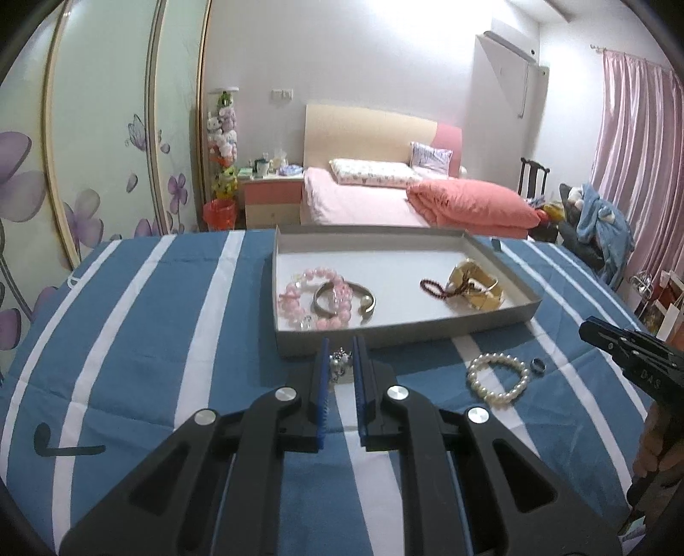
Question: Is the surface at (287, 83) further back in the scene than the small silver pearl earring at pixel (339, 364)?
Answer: Yes

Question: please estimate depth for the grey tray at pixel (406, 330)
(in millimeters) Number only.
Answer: 230

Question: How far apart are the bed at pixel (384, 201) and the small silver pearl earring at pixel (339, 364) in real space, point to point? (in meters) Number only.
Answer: 1.480

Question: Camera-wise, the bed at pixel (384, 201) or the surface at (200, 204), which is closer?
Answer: bed at pixel (384, 201)

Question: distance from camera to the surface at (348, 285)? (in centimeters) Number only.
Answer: 30.7

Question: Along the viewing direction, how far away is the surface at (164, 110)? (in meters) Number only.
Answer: 1.031

